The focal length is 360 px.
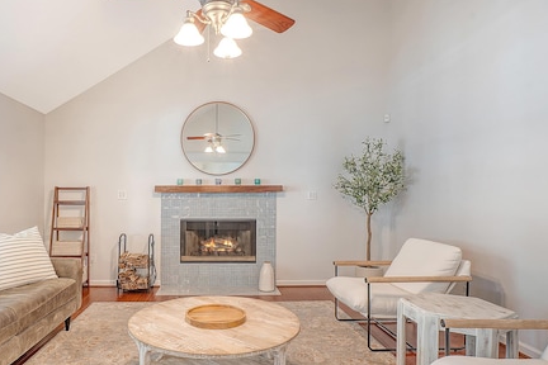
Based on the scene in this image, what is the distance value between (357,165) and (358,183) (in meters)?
0.60

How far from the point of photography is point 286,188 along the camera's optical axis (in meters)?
4.83

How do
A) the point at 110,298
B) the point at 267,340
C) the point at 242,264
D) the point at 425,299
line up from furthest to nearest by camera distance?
the point at 242,264 → the point at 110,298 → the point at 425,299 → the point at 267,340

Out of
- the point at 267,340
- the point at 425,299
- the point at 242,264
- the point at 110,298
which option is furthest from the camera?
the point at 242,264

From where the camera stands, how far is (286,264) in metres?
4.78

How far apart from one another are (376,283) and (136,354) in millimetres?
1979

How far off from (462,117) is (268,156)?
7.15 feet

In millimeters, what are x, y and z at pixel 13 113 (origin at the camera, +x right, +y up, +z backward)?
(-2919, 776, -3755)

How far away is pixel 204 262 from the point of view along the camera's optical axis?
15.0ft

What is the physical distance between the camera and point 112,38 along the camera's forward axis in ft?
12.7

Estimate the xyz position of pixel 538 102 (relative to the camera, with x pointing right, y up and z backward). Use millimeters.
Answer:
(1886, 572, -2921)

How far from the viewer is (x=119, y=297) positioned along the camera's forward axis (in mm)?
3968

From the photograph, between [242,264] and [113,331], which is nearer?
[113,331]

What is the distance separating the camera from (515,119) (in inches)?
122

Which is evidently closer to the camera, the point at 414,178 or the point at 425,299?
the point at 425,299

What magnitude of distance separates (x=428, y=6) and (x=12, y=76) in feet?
14.6

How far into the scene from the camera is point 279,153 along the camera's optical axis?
485 centimetres

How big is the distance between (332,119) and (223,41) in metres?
2.79

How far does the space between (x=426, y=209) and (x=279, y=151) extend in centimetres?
186

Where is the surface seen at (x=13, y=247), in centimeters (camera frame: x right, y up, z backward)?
(-209, -52, -264)

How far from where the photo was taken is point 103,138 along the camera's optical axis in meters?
4.55

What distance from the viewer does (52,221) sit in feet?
14.2

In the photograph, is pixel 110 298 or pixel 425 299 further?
pixel 110 298
